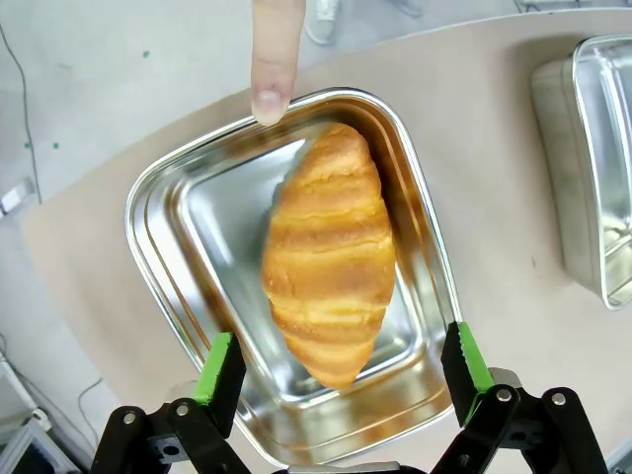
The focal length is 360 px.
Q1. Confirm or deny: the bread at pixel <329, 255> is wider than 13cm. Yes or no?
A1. no

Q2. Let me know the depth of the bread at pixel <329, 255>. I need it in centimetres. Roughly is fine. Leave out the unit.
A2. 16

